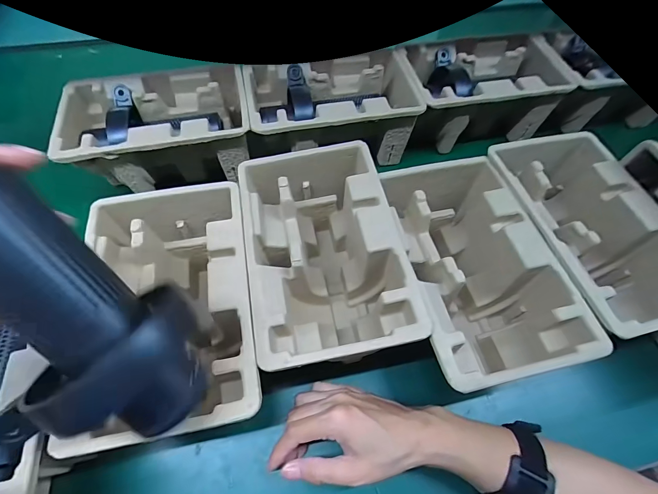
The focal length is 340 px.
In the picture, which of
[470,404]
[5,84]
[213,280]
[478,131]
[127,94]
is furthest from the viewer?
[5,84]

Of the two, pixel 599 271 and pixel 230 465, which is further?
pixel 599 271

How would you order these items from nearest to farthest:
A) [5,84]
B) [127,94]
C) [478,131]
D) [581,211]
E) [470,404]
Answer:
1. [470,404]
2. [581,211]
3. [127,94]
4. [478,131]
5. [5,84]

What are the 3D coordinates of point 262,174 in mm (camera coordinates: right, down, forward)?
(-77, -84, 400)

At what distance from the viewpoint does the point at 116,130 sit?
418 mm

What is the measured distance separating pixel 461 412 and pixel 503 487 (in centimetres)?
7.6

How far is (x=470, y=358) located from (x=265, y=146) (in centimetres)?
33.9

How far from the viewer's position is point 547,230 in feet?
1.082

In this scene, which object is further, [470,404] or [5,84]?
[5,84]

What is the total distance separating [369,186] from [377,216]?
0.123ft

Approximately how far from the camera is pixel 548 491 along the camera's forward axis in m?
0.273

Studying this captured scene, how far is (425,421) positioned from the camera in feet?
0.985

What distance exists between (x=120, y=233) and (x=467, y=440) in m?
0.384

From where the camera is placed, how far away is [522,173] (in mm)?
381

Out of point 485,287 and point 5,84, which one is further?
point 5,84

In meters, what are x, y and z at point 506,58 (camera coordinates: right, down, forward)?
(0.267, -0.284, 0.517)

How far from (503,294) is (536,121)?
1.064ft

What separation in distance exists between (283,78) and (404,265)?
33.6 centimetres

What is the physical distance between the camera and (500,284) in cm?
34.8

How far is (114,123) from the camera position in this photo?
41.8 centimetres

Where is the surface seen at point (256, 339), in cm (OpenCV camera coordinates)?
(-5.8, 7.5, 27.8)

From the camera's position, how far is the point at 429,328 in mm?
278

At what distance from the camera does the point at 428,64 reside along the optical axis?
515mm
